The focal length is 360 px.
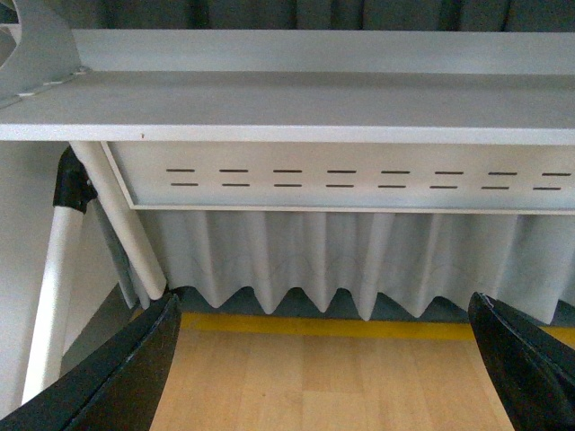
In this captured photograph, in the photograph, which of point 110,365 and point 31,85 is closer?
point 110,365

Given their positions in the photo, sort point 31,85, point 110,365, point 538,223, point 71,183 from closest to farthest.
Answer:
1. point 110,365
2. point 31,85
3. point 71,183
4. point 538,223

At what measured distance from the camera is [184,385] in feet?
2.307

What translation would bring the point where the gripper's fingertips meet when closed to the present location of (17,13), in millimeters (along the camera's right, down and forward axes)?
(-313, -255, 300)

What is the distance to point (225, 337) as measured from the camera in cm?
81.3

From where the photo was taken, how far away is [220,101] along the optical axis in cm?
44.0

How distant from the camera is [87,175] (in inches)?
21.93

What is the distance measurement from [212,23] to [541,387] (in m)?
0.623

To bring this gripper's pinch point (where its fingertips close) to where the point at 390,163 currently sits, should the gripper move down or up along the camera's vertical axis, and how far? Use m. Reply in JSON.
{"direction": "up", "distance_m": 0.110}

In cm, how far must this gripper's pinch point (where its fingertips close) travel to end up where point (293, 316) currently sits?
79.0

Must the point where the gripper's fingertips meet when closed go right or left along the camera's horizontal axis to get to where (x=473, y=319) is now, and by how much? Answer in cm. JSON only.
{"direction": "right", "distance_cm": 4.2}

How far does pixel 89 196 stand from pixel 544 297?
2.780 ft

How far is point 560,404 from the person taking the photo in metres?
0.069

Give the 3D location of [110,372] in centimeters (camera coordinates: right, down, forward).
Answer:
(-3.4, 2.9, 6.9)

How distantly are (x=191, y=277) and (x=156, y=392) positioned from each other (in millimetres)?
724

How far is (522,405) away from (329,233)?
0.631m

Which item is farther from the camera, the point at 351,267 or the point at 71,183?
the point at 351,267

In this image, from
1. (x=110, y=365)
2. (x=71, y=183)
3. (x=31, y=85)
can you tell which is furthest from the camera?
(x=71, y=183)

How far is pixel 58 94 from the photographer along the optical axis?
45.1cm

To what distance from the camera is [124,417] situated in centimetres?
7.4

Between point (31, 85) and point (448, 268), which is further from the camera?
point (448, 268)

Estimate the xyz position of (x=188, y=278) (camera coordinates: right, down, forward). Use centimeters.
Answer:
(-21.7, 12.7, 78.5)

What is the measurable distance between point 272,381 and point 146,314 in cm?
69.4

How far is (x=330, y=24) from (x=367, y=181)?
251 mm

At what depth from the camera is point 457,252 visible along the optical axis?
2.415 feet

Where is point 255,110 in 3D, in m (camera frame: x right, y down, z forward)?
(-0.036, -0.126, 0.411)

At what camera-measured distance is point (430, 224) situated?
27.19 inches
